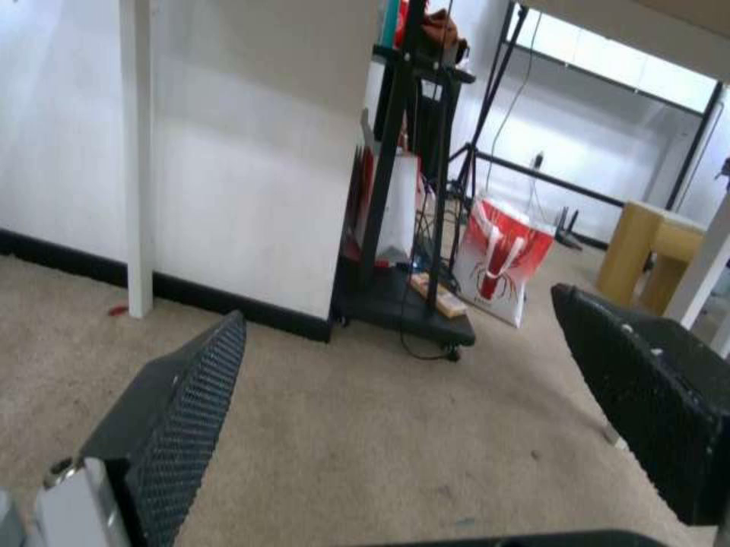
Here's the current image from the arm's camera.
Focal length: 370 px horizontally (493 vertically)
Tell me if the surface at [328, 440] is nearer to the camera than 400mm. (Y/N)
N
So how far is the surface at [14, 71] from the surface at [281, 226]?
Approximately 581mm
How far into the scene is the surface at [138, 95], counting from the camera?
Approximately 675mm
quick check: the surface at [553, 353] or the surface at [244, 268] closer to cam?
The surface at [244, 268]
